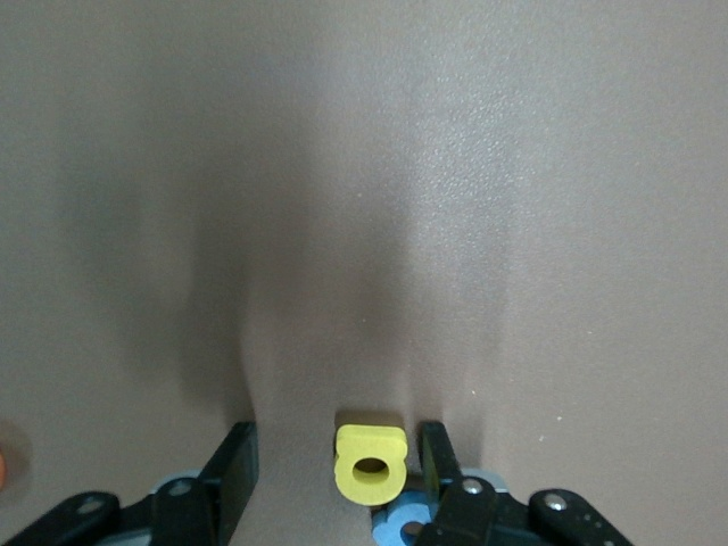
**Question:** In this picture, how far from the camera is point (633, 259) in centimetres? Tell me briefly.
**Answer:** 14.5 cm, roughly.

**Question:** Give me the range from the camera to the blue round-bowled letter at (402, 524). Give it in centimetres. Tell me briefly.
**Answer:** Estimated at 14.9 cm.

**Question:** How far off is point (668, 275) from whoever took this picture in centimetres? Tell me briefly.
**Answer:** 14.6 cm, roughly.

